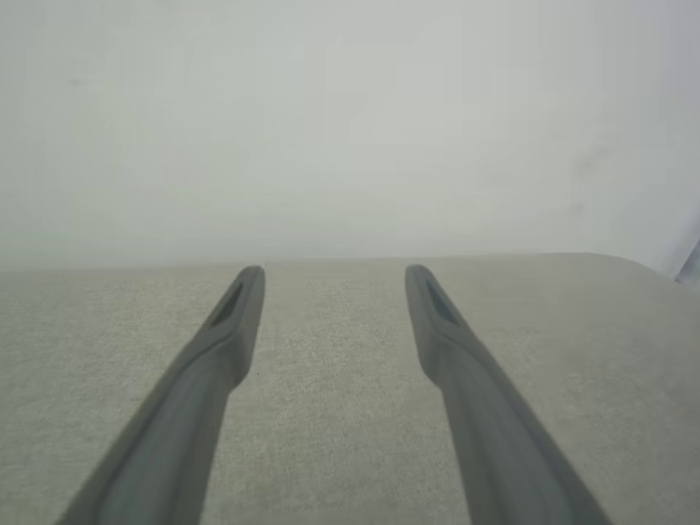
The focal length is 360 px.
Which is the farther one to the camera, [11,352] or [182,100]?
[182,100]

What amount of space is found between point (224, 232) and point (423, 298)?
49.5cm

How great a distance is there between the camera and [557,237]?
0.76 metres

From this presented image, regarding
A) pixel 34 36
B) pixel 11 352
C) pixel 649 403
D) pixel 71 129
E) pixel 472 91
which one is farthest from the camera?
pixel 472 91

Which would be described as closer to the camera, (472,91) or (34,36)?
(34,36)

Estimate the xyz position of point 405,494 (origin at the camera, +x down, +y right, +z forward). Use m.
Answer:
(0.127, 0.030, 0.199)

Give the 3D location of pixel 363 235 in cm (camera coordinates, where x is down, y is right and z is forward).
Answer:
(-4.8, 2.2, 61.1)

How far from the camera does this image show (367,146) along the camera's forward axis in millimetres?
535

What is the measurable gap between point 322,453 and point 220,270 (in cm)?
24.6

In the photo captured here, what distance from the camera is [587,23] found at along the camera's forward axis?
539mm

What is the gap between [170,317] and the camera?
0.30m

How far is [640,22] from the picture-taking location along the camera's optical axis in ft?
1.84

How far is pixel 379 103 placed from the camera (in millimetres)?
508

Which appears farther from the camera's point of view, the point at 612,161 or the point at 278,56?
the point at 612,161

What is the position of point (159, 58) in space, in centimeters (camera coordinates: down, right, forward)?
(-24.2, -22.6, 40.9)

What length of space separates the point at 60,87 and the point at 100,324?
307 millimetres

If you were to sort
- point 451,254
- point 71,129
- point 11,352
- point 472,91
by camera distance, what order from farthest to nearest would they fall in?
point 451,254
point 472,91
point 71,129
point 11,352

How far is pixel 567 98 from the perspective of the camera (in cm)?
59.6

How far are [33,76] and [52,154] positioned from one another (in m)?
0.09

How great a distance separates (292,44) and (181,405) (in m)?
0.48

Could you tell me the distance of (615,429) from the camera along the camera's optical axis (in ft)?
0.84

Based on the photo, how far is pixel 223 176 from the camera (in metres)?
0.50

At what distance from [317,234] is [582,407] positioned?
41.9cm
